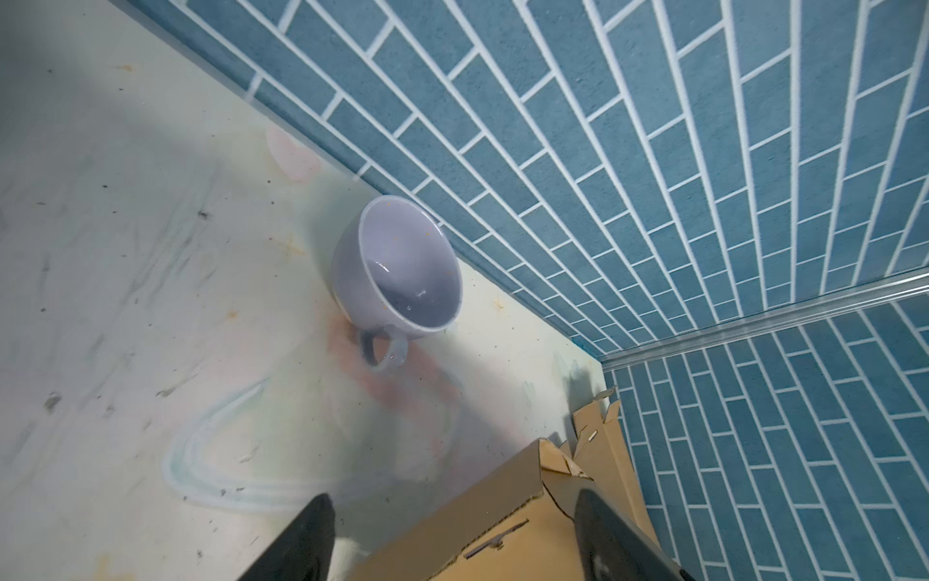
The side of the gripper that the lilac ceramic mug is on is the left.
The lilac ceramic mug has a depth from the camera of 343 mm.
